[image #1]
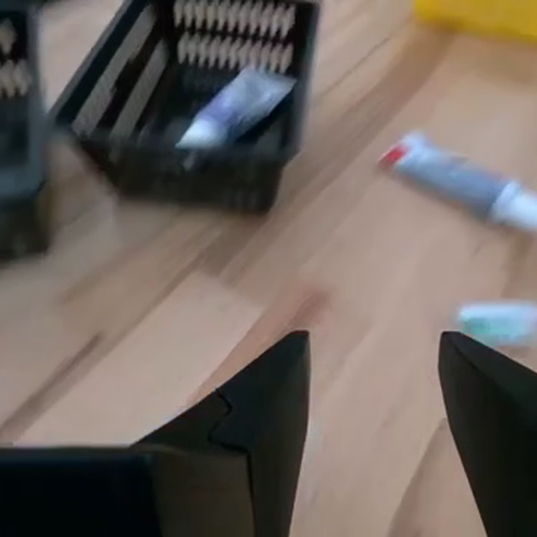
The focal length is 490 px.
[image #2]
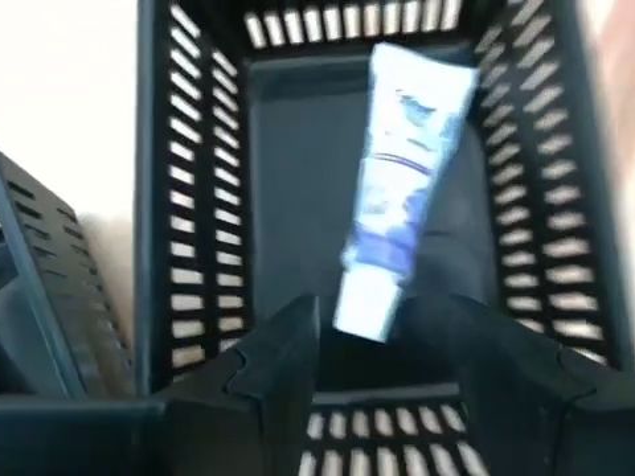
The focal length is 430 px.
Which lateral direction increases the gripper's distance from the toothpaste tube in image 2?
left
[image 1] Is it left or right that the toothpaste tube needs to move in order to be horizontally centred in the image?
left
